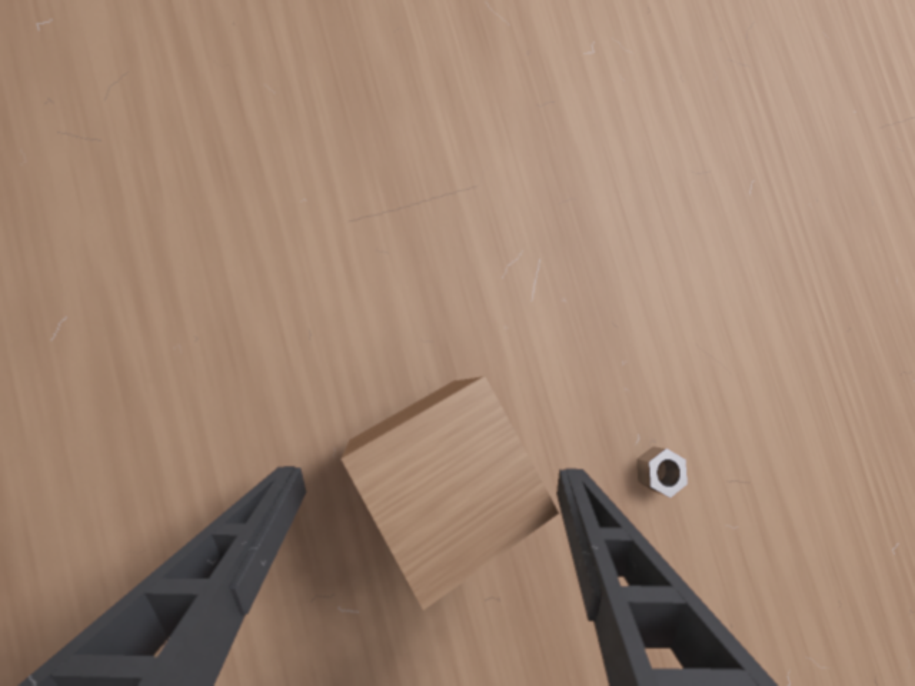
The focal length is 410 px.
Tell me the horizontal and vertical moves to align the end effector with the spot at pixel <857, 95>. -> Jog 0.175m to the right and 0.092m up.
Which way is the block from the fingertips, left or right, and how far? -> About 0.005m to the right.
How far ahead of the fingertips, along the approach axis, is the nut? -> 0.030m.
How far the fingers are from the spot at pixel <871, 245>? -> My estimate: 0.203m.
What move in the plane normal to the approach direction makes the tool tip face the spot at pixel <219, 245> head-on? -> 0.061m to the left and 0.047m up in the end effector's frame.
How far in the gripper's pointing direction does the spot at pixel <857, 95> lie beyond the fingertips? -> Close to 0.136m.
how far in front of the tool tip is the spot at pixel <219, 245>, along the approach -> I'd say 0.040m.
